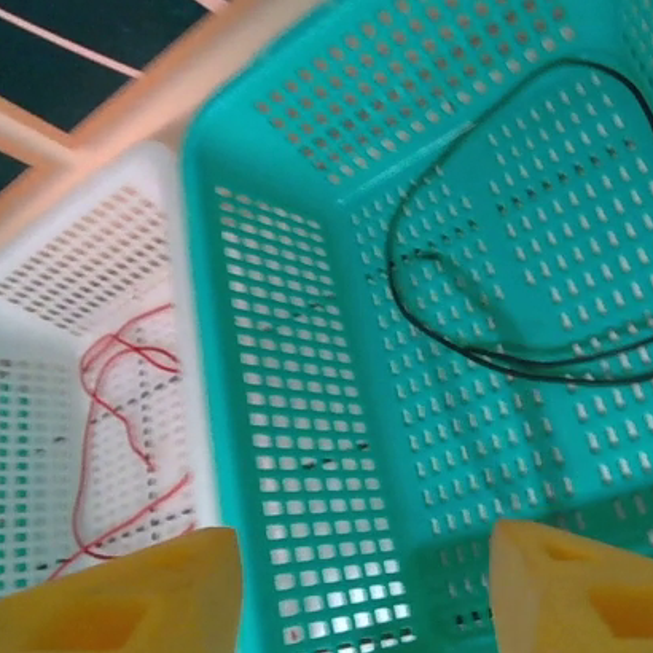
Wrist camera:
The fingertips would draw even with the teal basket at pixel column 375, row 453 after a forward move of 0.21 meters.
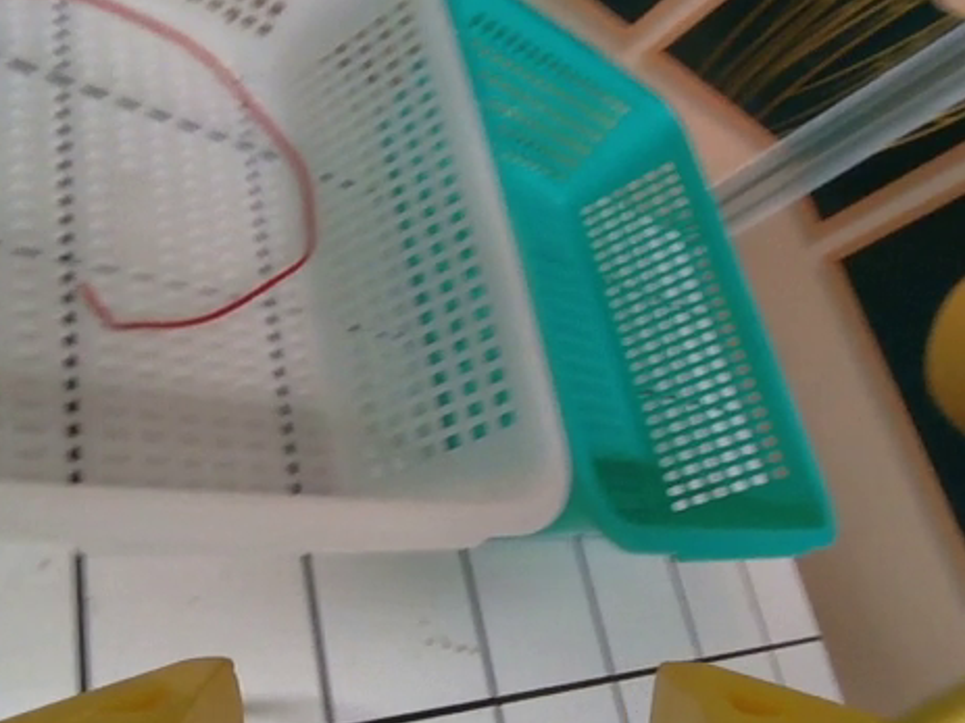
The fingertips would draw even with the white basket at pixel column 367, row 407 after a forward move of 0.28 meters.
